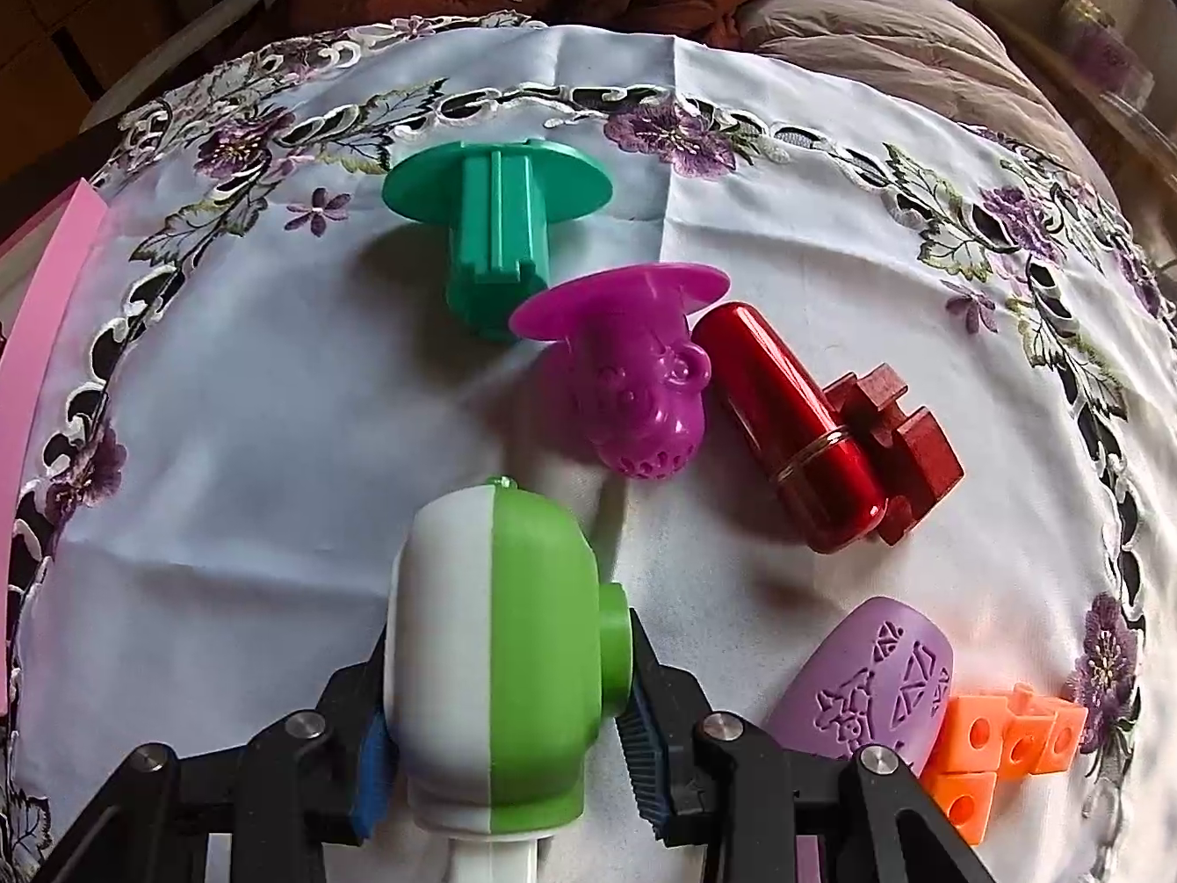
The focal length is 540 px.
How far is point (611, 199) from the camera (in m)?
0.179
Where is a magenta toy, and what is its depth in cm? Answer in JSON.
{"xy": [639, 376], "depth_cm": 11.7}
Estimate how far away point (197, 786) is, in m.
0.064
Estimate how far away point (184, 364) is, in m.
0.167
